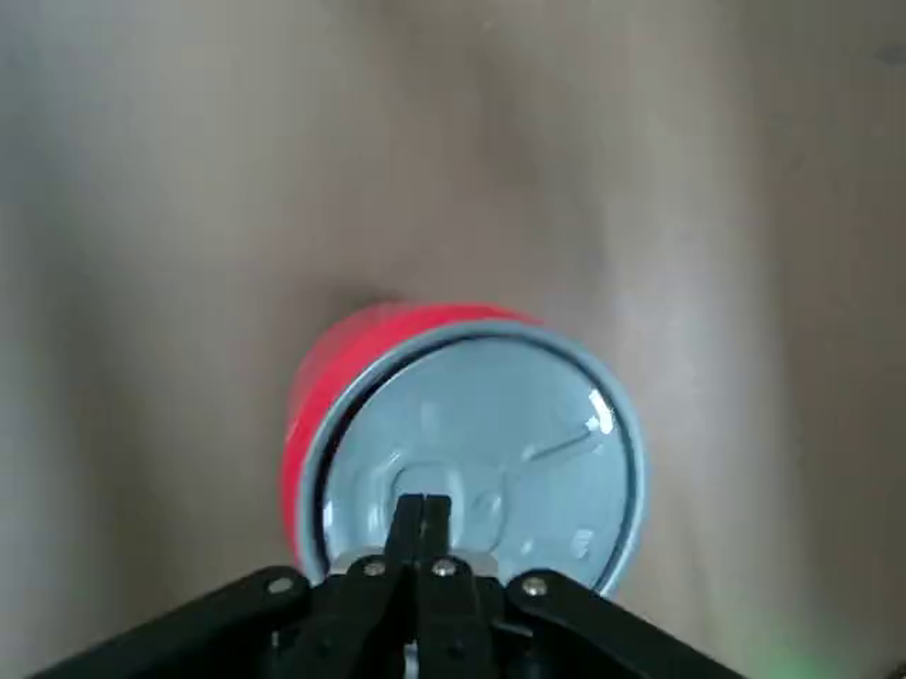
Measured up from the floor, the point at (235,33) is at 0 cm.
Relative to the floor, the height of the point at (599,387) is 21 cm.
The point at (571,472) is 21 cm above the floor.
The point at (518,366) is 21 cm above the floor.
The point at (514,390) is 21 cm above the floor.
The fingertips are 29 cm off the floor.
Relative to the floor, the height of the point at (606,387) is 22 cm.
